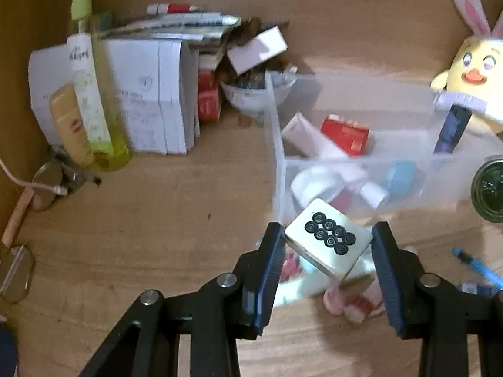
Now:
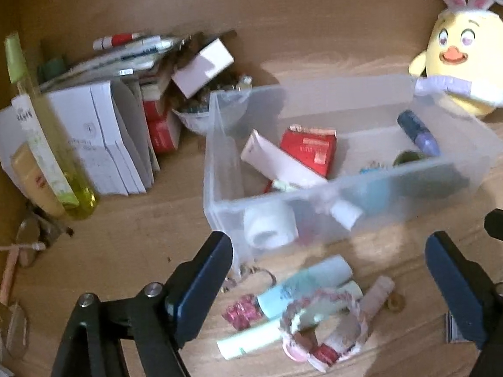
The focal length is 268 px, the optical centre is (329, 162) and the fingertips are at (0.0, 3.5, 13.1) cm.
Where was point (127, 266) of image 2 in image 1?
[161, 219]
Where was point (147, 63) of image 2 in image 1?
[216, 33]
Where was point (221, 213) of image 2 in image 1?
[290, 168]
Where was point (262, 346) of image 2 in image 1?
[300, 299]
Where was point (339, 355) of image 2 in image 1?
[372, 309]
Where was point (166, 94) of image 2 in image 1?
[218, 67]
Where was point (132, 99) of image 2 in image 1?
[191, 64]
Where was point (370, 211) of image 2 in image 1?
[393, 195]
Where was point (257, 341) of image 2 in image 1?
[296, 293]
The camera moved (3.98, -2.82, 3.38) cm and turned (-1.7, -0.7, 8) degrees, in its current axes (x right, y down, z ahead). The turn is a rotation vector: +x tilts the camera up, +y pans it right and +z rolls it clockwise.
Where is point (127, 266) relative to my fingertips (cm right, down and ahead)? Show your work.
Same point in image 1: (161, 219)
Lens distortion: too large to triangulate
Estimated depth ≈ 17.7 cm
Right of the camera ≈ -18.2 cm
Down from the camera ≈ 9.4 cm
From the fingertips = (right, down, depth) - fingertips = (-18.2, 9.4, 17.7) - (0.0, 3.5, 13.1) = (-18.2, 5.9, 4.6) cm
Between the fingers? no
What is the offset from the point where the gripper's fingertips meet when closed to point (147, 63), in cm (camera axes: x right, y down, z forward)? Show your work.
Same point in image 1: (216, 33)
Lens distortion: too large to triangulate
Estimated depth ≈ 19.3 cm
Right of the camera ≈ -16.7 cm
Down from the camera ≈ -9.2 cm
From the fingertips = (right, down, depth) - fingertips = (-16.7, -9.2, 19.3) - (0.0, 3.5, 13.1) = (-16.7, -12.7, 6.2) cm
Between the fingers? no
